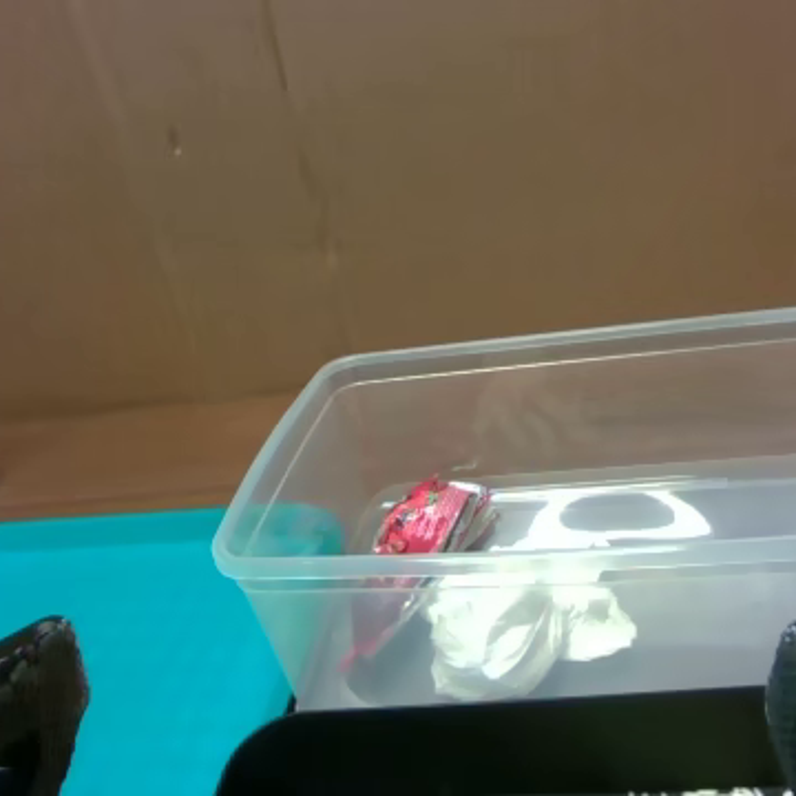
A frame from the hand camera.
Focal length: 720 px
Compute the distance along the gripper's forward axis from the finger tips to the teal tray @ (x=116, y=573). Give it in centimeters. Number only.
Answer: 28.4
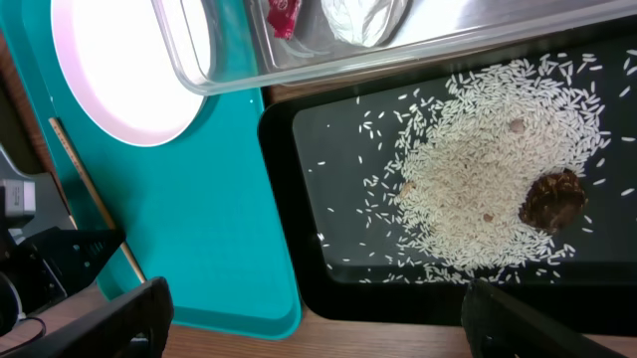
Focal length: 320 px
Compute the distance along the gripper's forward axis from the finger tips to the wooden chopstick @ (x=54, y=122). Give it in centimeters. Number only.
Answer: 29.6
